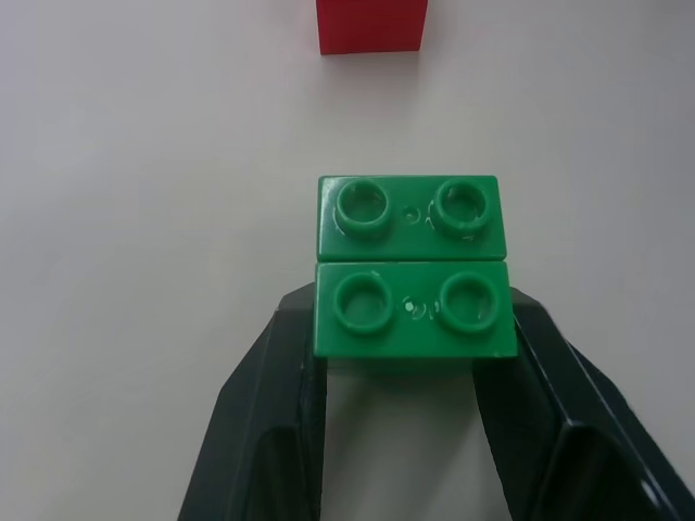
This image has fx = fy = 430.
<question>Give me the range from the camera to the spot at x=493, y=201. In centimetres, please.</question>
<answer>7.7 cm</answer>
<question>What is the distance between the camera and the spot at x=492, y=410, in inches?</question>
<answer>3.3 in</answer>
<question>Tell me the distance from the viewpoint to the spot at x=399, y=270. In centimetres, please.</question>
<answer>7.4 cm</answer>
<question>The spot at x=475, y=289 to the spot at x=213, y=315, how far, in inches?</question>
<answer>2.5 in</answer>
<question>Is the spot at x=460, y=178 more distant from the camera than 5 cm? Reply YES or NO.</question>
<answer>YES</answer>
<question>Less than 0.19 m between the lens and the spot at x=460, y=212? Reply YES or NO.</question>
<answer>YES</answer>
